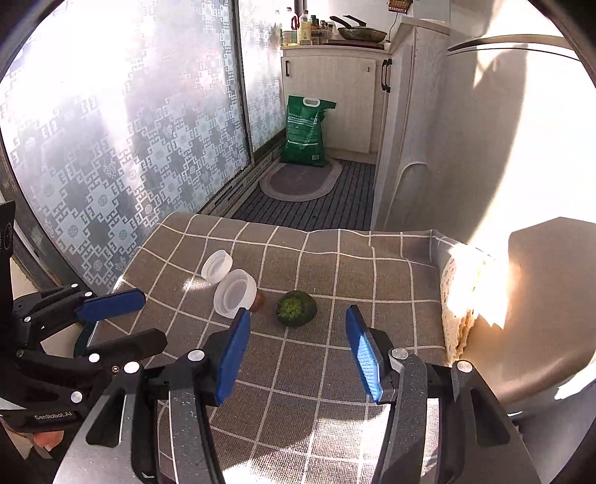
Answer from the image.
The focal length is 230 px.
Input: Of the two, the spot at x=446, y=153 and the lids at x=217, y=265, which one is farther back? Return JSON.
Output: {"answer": "spot at x=446, y=153"}
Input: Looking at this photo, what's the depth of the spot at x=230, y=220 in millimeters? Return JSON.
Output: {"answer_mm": 235}
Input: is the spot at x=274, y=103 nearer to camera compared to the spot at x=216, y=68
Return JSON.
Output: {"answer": false}
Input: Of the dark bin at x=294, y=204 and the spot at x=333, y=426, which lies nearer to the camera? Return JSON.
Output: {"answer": null}
